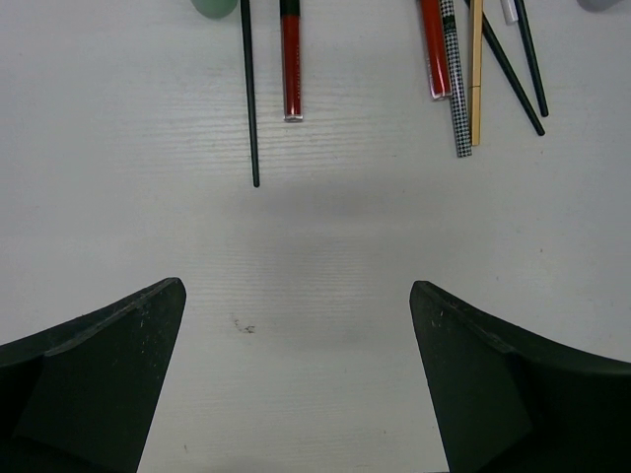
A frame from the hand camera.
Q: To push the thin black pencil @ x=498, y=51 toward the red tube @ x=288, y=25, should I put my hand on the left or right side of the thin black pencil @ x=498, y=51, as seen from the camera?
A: Right.
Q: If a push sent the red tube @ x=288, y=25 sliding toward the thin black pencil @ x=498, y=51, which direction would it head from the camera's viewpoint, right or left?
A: Right.
